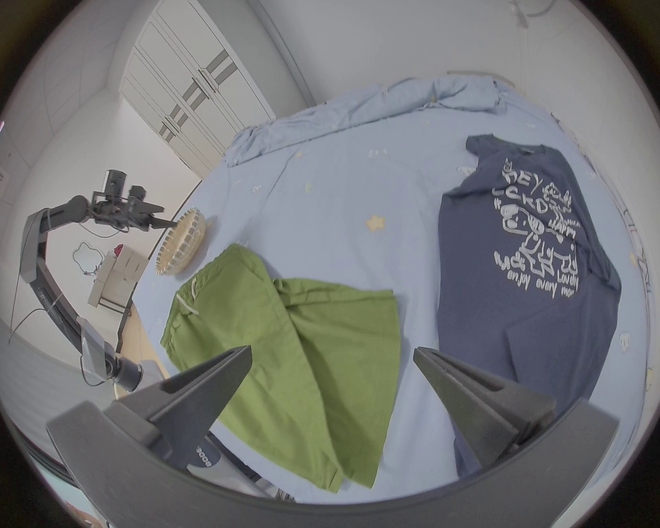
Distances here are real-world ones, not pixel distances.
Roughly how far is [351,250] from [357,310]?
105mm

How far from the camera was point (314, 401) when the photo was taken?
0.611 ft

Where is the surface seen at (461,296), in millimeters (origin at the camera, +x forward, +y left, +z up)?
(188, -164, -41)

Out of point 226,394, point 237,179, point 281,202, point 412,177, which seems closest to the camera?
point 226,394

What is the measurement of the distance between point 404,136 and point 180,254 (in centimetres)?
72.8

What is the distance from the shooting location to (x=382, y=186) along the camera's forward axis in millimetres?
339

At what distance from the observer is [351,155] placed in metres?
0.439

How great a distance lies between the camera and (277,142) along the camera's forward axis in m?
0.694

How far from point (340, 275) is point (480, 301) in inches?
7.78

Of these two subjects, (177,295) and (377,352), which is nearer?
(377,352)

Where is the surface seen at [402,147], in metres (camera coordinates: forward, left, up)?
(0.382, -0.184, 0.293)

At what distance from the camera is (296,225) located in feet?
1.231

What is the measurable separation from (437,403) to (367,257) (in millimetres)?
216

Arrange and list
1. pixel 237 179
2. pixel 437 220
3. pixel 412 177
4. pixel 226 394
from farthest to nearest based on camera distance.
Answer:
pixel 237 179 → pixel 412 177 → pixel 437 220 → pixel 226 394

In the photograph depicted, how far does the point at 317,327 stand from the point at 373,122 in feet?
2.191

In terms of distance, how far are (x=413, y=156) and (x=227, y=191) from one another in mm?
720

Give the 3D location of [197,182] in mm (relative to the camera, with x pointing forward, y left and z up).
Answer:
(3035, 2821, 1720)

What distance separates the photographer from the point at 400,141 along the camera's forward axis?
401mm

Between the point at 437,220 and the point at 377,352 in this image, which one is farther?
the point at 437,220

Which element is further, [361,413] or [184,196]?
[184,196]

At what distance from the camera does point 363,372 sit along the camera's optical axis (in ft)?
0.630

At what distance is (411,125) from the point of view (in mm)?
426

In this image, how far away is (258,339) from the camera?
24.5 centimetres
